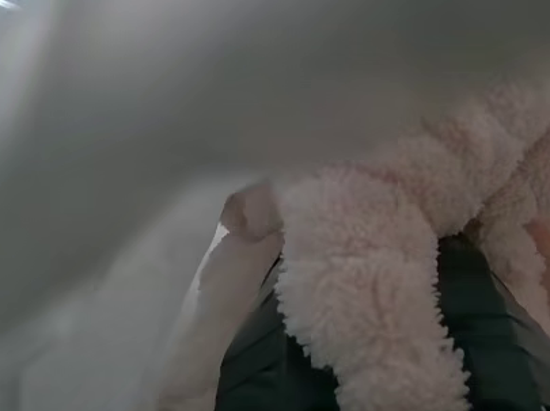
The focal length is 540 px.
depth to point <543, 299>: 9.2 cm
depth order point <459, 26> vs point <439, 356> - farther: Point <459, 26>
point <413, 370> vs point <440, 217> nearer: Point <413, 370>
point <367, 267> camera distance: 6.1 cm
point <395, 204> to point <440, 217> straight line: 1.0 cm
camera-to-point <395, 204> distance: 6.9 cm
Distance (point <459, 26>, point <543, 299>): 4.9 cm
